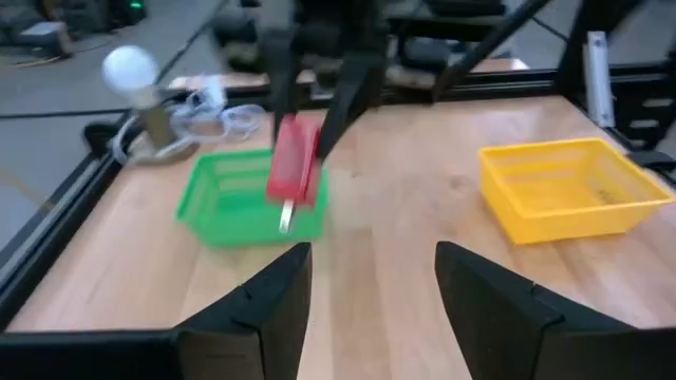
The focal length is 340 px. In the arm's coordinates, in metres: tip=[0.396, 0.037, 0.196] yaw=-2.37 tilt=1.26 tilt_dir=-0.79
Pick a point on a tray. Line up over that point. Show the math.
Tray: pixel (227, 201)
Where the gripper would land: below the image
Gap right in the image ≈ -0.160 m
Gap up in the image ≈ 0.254 m
Image right, in the arm's axes = (cos(yaw), sin(yaw)) = (cos(-2.37), sin(-2.37)) = (-0.717, -0.697)
Image up, in the arm's axes = (-sin(yaw), cos(yaw)) = (0.697, -0.717)
Move = gap right × image right + gap up × image up = -0.160 × (-0.717, -0.697) + 0.254 × (0.697, -0.717) = (0.292, -0.071) m
New position = tip + move = (0.396, 0.037) + (0.292, -0.071) = (0.688, -0.034) m
Distance to move = √(0.292² + (-0.071)²) = 0.301 m
Lined up before moving (within 0.02 m)? 0.301 ≥ 0.02, so no
